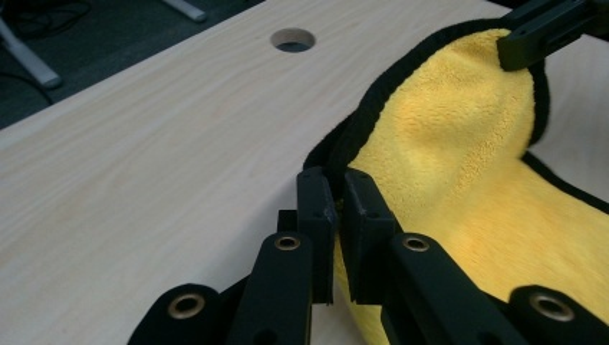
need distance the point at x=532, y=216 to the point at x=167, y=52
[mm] It's about 356 mm.
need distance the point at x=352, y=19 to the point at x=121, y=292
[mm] It's about 359 mm.
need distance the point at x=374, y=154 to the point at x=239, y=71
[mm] It's about 216 mm.
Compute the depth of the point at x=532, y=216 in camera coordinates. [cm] Estimated at 21.7 cm.
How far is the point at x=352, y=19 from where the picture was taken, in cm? 37.4 cm or so.
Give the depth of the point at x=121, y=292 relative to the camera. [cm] It's 18.1 cm away.
